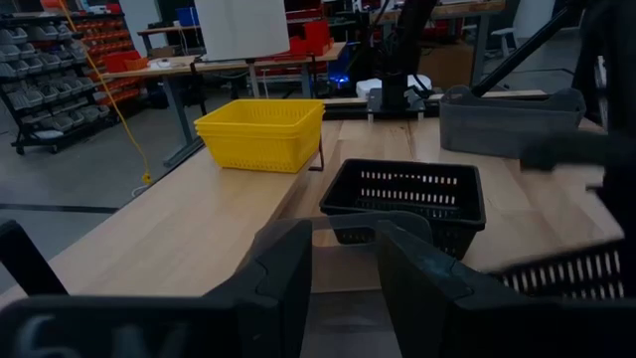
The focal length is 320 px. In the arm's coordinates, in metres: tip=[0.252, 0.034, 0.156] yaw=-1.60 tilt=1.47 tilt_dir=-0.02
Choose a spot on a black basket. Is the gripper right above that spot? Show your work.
Black basket: pixel (433, 190)
Where the gripper would land: below the picture
Offset right in the picture: about 0.116 m
Offset up in the picture: about 0.261 m
Picture right, in the arm's axes = (cos(yaw), sin(yaw)) = (cos(-1.60), sin(-1.60)) = (-0.029, -1.000)
Picture up, in the arm's axes = (-sin(yaw), cos(yaw)) = (1.000, -0.029)
Move = offset right * picture right + offset up * picture up = 0.116 * (-0.029, -1.000) + 0.261 * (1.000, -0.029) = (0.258, -0.124) m
Goal = tip + move = (0.252, 0.034) + (0.258, -0.124) = (0.510, -0.090) m
Distance to move = sqrt(0.258^2 + (-0.124)^2) = 0.286 m
Lined up (within 0.02 m)? 0.286 >= 0.02, so no
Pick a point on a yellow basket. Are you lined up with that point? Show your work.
Yellow basket: pixel (259, 133)
Where the gripper would land: below the picture
Offset right in the picture: about -0.093 m
Offset up in the picture: about 0.304 m
Picture right, in the arm's axes = (cos(yaw), sin(yaw)) = (cos(-1.60), sin(-1.60)) = (-0.029, -1.000)
Picture up, in the arm's axes = (-sin(yaw), cos(yaw)) = (1.000, -0.029)
Move = offset right * picture right + offset up * picture up = -0.093 * (-0.029, -1.000) + 0.304 * (1.000, -0.029) = (0.307, 0.084) m
Goal = tip + move = (0.252, 0.034) + (0.307, 0.084) = (0.559, 0.118) m
Distance to move = sqrt(0.307^2 + 0.084^2) = 0.318 m
Lined up (within 0.02 m)? 0.318 >= 0.02, so no
